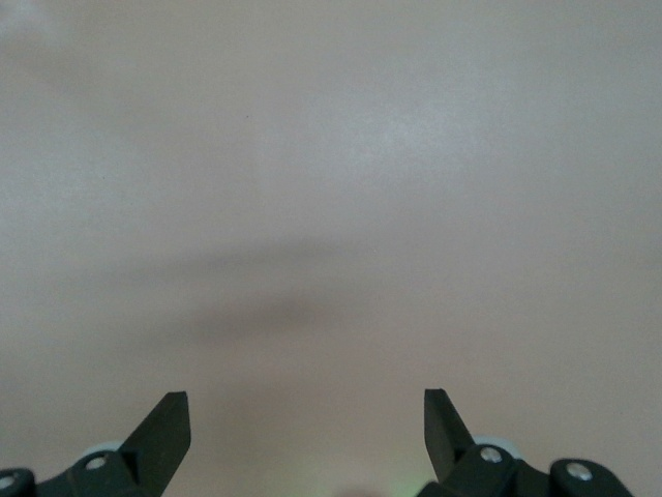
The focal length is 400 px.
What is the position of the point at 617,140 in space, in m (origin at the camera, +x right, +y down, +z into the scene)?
(0.421, -0.163, 0.589)

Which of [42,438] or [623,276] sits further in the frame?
[42,438]

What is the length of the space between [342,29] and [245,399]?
60.3 cm

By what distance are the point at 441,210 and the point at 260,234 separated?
0.283 metres

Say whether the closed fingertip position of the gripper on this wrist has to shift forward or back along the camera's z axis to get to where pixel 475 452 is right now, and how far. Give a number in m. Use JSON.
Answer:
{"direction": "back", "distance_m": 0.057}

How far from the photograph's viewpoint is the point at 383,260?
0.632 metres

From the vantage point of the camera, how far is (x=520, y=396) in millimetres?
668

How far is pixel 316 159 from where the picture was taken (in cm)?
60.8

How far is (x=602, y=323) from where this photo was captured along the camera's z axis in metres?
0.640

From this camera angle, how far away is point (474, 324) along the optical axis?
0.647 metres

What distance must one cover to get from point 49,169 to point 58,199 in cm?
4.8

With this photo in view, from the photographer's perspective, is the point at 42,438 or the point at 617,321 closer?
the point at 617,321

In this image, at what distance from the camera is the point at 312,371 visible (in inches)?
26.25

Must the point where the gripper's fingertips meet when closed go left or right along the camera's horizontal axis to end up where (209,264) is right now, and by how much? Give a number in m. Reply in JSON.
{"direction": "left", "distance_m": 0.188}

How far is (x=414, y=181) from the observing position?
1.999 ft

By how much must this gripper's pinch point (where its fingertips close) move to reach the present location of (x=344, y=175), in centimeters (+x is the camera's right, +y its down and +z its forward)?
(2.8, -17.3, 44.7)

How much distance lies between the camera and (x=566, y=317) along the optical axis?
640 millimetres

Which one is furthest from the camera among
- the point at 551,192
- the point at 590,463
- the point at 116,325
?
the point at 116,325

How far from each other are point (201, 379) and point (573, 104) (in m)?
0.728

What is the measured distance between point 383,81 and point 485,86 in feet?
0.493

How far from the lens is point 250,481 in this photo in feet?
2.309

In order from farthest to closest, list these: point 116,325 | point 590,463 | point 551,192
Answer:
point 116,325 > point 551,192 > point 590,463

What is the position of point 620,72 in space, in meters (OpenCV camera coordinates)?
(0.413, -0.255, 0.572)

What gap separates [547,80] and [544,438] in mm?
583

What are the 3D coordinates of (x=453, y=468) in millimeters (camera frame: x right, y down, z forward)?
(33, 60, 110)

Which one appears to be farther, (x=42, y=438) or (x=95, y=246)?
(x=42, y=438)

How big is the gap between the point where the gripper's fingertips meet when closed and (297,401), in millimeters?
551
